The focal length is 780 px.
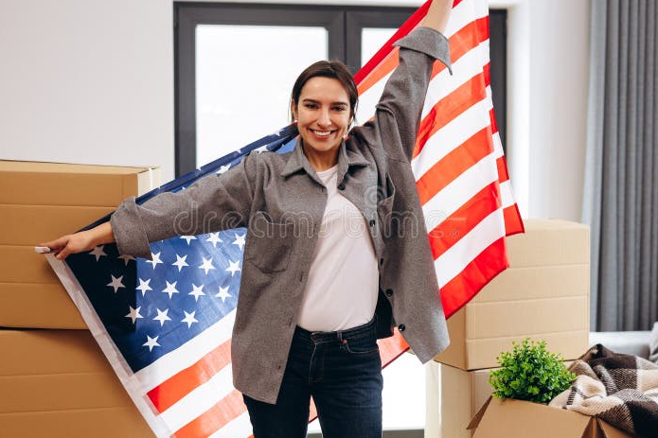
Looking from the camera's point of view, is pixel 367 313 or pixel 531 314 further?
pixel 531 314

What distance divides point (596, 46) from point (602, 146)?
0.42m

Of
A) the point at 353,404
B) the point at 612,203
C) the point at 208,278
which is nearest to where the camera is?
the point at 353,404

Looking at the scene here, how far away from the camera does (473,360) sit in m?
2.28

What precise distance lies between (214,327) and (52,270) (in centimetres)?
45

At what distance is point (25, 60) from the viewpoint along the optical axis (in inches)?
117

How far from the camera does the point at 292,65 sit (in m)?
3.33

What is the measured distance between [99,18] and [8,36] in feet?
1.15

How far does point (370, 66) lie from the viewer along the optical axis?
7.15 feet

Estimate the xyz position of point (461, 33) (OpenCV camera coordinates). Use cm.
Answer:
(36, -50, 209)

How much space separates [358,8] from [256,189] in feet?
5.83

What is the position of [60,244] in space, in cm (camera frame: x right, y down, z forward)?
(-63, 6, 181)

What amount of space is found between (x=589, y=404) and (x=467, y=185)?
25.1 inches

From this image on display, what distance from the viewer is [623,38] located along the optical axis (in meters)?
3.27

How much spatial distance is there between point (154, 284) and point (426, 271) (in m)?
0.71

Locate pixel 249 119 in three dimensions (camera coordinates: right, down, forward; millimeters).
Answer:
(-341, -426, 3323)

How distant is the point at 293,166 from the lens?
1759mm

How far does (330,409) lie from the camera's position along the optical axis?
1722 millimetres

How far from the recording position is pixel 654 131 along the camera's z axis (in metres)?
3.34

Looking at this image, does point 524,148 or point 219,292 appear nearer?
point 219,292

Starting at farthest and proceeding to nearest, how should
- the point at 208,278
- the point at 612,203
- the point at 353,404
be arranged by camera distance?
the point at 612,203, the point at 208,278, the point at 353,404

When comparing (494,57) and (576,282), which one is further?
(494,57)

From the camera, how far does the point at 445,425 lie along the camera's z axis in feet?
7.96
